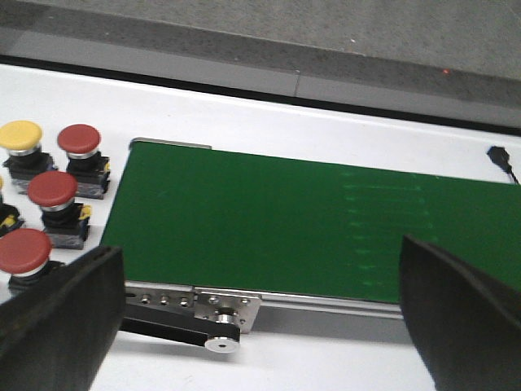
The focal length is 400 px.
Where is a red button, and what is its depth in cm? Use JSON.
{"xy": [26, 246], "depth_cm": 29.6}
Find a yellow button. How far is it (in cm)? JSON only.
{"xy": [19, 134], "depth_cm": 36.6}
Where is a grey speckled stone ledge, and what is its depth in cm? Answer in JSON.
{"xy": [50, 32], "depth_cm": 51.9}
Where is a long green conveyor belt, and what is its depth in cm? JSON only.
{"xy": [201, 217], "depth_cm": 34.2}
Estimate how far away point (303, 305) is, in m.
0.311
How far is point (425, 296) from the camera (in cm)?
9.1
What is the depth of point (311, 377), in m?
0.334
